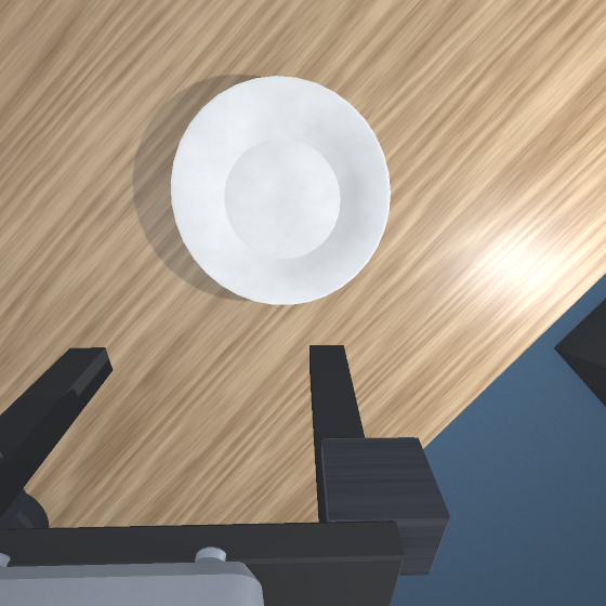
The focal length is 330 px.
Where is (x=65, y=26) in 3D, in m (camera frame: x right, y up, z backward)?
(-0.185, 0.216, -0.254)

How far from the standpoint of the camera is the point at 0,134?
10.34 inches

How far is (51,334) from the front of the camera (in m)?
0.29

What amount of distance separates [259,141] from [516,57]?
0.24 meters

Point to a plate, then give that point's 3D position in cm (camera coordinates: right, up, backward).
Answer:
[280,190], at (-2.0, 9.9, -28.7)

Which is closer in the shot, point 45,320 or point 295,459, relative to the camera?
point 45,320

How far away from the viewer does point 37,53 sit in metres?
0.26

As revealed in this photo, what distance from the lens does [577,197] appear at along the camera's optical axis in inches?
12.49

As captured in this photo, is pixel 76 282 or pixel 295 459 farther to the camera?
pixel 295 459

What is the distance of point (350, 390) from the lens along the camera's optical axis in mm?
95

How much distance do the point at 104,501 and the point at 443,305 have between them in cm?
39.4

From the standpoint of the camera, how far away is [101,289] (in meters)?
0.29

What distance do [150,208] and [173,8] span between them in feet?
0.51

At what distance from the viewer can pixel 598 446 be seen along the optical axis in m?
1.19

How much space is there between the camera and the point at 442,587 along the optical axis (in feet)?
4.05

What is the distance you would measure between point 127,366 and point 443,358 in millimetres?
311

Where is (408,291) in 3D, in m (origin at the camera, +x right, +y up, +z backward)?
(0.103, 0.011, -0.318)

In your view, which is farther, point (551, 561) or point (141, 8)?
point (551, 561)
